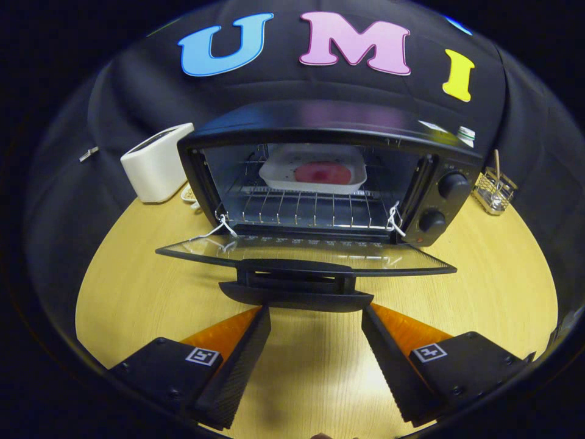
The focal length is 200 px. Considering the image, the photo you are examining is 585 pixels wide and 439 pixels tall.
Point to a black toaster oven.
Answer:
(324, 131)

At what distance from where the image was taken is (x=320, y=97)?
519 millimetres

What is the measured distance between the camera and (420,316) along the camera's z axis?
17.6 cm

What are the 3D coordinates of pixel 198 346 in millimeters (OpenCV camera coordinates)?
(-55, 77, 79)

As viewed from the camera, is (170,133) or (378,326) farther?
(170,133)

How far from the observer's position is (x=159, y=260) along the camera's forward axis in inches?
10.73

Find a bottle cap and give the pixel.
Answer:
(466,134)

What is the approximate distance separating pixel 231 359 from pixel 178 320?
7.34 inches

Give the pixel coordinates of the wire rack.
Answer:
(306, 210)

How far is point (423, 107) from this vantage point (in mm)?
484

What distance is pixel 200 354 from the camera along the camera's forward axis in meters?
0.06

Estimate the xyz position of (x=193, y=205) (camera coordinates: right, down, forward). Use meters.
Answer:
(-0.203, -0.035, 0.372)

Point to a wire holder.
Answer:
[493, 190]

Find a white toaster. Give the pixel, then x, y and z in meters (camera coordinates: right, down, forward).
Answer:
[156, 161], at (-0.318, -0.153, 0.365)

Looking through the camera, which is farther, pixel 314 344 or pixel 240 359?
pixel 314 344

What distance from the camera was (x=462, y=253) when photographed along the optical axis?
0.767 feet

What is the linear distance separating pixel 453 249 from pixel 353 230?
0.19 m

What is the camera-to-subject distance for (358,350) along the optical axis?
6.18 inches

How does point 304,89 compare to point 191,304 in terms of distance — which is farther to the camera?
point 304,89

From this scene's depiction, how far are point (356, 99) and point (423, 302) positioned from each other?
2.146 feet

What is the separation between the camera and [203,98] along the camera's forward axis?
0.51 meters

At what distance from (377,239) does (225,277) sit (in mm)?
202
